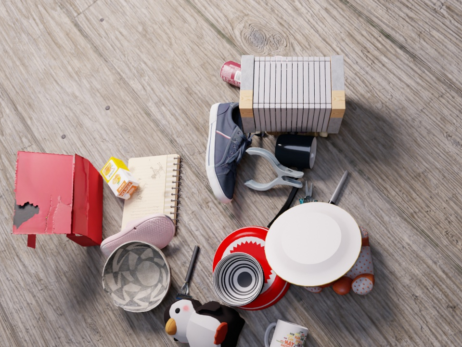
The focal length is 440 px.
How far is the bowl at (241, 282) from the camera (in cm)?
103.6
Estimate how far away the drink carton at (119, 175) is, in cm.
124.3
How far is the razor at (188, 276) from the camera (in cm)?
114.9
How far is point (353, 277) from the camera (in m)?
1.00
